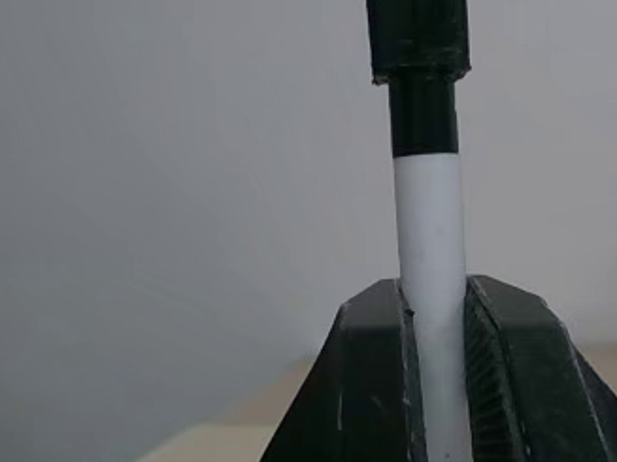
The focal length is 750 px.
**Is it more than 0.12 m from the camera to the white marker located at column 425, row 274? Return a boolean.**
false

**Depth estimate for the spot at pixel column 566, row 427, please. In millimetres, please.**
approximately 63 mm

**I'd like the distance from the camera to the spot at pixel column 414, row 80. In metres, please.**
approximately 0.09 m

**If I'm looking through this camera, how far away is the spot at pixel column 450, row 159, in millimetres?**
approximately 94 mm

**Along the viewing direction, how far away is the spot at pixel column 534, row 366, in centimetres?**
approximately 7 cm

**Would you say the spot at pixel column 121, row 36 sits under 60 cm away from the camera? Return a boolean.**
false

